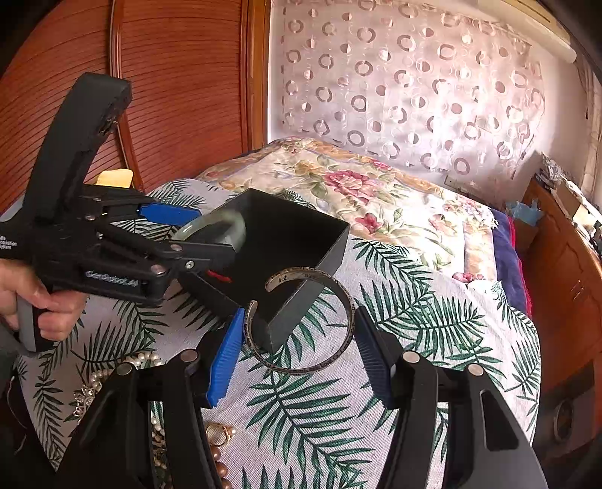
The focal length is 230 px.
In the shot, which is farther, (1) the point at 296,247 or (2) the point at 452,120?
(2) the point at 452,120

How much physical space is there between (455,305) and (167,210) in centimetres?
31.0

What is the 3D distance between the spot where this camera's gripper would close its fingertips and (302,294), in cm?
4.5

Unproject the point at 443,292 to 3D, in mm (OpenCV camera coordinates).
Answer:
(165, 44, 228)

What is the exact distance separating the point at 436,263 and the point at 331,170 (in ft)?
2.272

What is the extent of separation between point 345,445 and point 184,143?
1138 millimetres

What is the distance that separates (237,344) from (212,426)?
102 millimetres

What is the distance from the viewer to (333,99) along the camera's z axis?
1.648m

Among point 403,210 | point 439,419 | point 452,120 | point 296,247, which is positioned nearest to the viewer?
point 439,419

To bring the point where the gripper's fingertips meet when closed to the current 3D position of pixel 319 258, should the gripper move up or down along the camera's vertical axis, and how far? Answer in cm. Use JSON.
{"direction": "up", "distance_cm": 3.2}

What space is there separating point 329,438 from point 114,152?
1.011m

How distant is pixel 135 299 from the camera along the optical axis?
9.3 centimetres

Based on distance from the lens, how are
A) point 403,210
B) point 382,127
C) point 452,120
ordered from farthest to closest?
point 382,127
point 452,120
point 403,210

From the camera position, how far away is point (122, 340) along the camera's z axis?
172mm

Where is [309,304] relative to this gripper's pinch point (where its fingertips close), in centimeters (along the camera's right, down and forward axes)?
(0.8, 0.9, 7.7)

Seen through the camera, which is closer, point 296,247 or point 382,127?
point 296,247

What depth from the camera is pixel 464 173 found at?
4.789 feet

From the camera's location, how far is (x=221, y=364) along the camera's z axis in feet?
0.256

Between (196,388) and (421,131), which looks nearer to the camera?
(196,388)

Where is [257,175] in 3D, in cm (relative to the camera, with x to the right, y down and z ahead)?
(-18.3, -33.6, 94.6)

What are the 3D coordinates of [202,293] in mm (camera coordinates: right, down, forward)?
(-80, 32, 179)

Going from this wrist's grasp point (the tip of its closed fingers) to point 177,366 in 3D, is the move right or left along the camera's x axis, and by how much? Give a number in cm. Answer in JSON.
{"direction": "left", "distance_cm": 4.6}

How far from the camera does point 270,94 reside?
1849mm

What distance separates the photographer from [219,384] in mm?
73

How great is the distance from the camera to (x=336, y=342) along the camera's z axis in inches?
7.49

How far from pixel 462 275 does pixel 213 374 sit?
2.579ft

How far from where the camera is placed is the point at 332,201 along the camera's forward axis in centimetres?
87.2
